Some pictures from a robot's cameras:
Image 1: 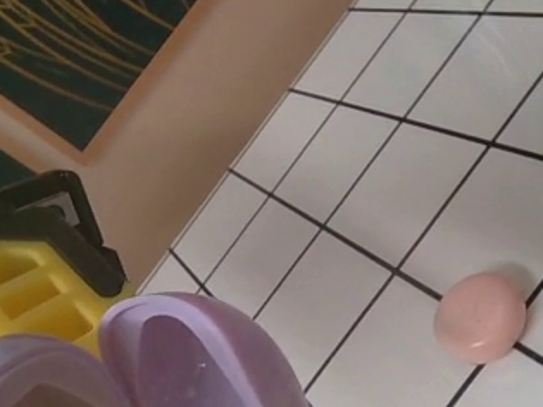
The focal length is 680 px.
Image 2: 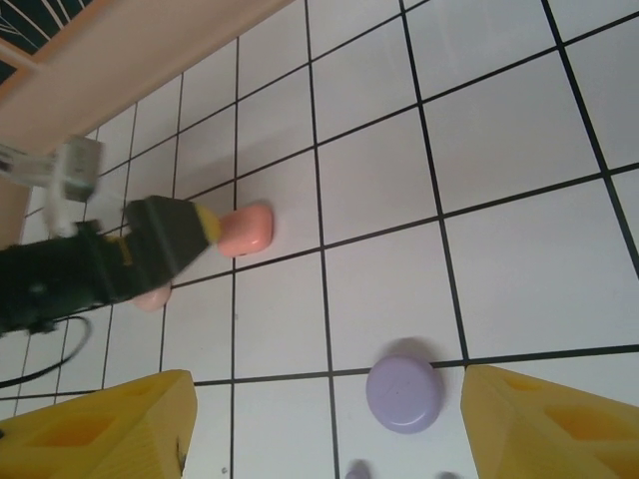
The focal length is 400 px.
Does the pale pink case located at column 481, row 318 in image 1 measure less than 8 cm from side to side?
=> yep
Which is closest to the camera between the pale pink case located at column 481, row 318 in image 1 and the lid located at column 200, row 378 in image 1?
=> lid
